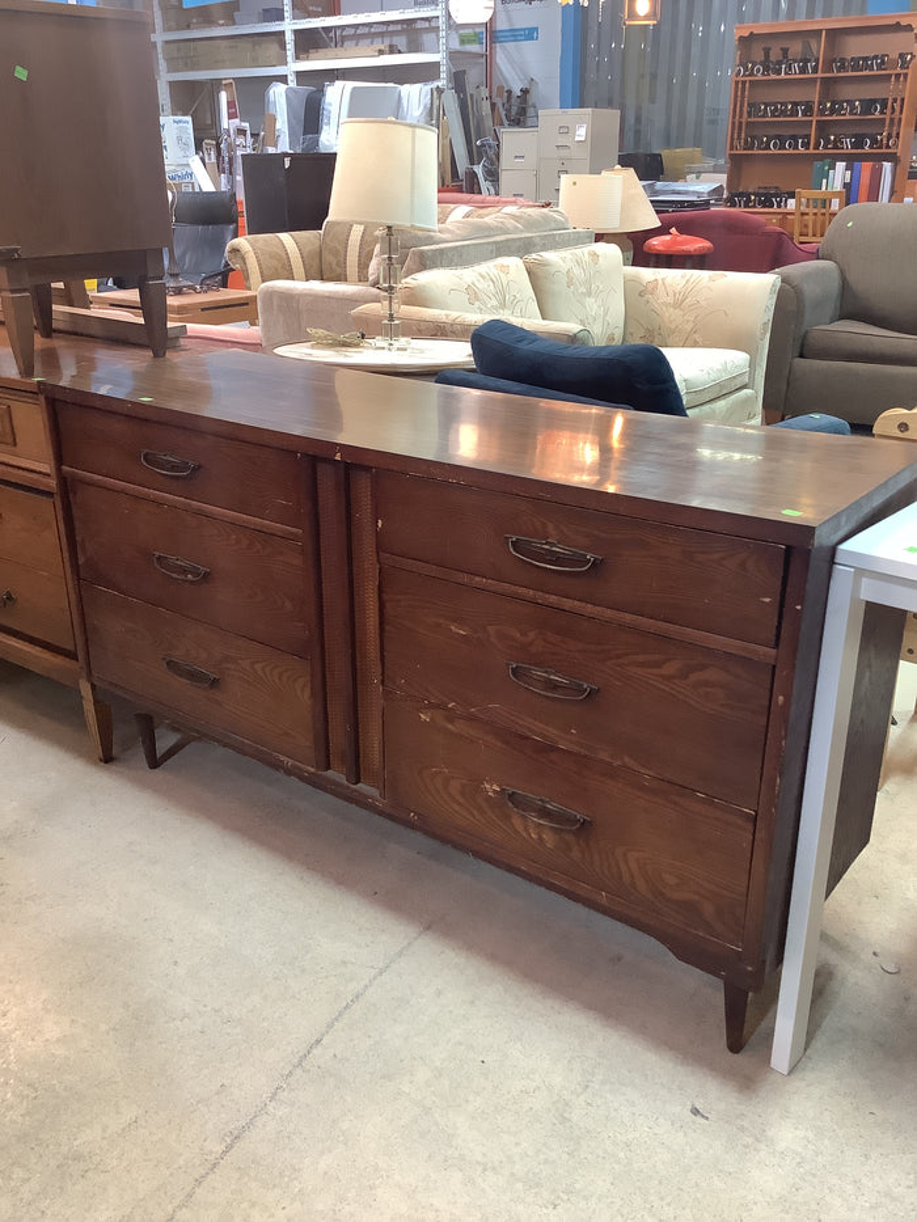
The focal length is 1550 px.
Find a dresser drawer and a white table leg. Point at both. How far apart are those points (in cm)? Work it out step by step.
Dresser drawer: at (594, 562), depth ≈ 252.0 cm
White table leg: at (818, 812), depth ≈ 249.5 cm
Gap in the image plane ≈ 54.1 cm
Depth gap = 252.0 − 249.5 = 2.5 cm
Straight-line distance = √(gap in the image plane² + depth gap²) = √(54.1² + 2.5²) = 54.2 cm
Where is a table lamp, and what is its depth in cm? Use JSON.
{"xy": [385, 190], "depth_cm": 385.3}
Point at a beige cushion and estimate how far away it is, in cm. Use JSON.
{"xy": [474, 290], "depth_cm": 485.0}
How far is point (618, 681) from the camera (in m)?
2.55
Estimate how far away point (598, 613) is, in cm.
253.8
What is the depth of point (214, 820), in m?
3.26
